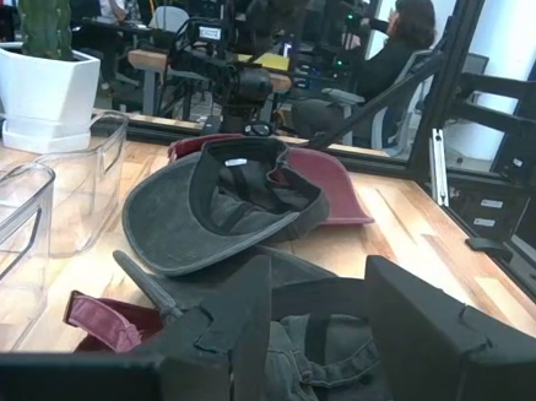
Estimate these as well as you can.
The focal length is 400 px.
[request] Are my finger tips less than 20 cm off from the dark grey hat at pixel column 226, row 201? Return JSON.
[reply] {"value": false}
